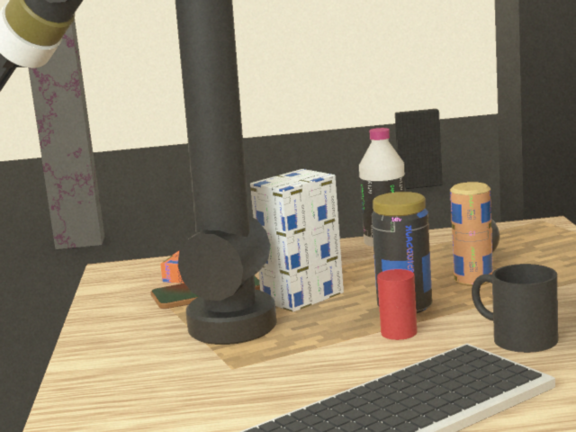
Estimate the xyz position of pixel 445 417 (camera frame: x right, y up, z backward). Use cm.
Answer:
(15.3, -19.6, -99.1)

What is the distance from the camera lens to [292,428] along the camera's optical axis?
0.991 metres

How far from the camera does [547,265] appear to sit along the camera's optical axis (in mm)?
1438

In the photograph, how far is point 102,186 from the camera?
505.0 centimetres

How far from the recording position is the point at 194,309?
4.209ft

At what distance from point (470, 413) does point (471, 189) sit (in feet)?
1.390

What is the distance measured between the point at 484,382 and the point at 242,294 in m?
0.343

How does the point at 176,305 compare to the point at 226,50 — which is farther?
the point at 176,305

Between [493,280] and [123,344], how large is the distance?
18.37 inches

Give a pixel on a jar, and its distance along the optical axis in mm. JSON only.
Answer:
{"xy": [403, 240], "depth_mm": 1265}

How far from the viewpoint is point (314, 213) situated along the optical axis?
52.71 inches

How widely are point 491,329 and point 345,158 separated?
399.6 centimetres

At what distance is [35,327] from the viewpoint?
3.216 meters

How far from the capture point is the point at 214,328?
1.246 meters

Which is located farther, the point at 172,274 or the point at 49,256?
the point at 49,256

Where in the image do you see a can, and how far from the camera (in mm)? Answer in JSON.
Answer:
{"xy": [471, 231], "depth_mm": 1355}

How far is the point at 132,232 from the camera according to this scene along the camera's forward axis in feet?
13.742

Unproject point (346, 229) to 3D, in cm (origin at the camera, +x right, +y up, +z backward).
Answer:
(22.6, -5.4, -396.9)

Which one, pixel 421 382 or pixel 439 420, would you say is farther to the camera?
pixel 421 382
